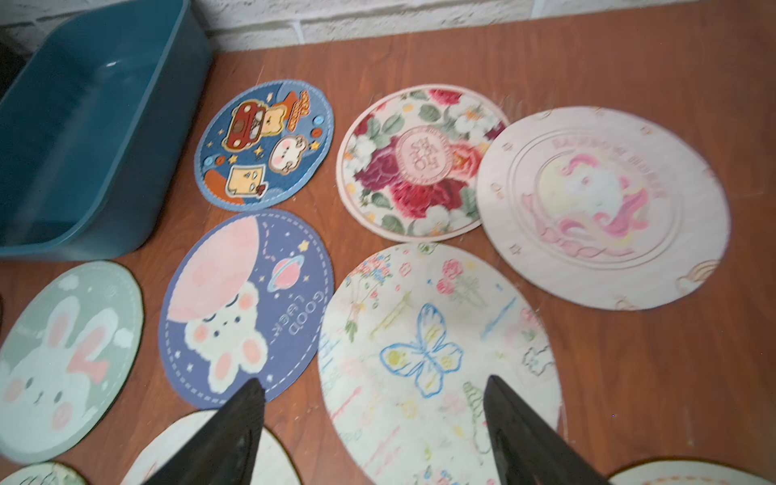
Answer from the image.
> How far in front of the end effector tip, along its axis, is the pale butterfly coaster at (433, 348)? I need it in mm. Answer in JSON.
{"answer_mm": 91}
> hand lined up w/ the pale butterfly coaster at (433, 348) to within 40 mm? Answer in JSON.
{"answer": false}
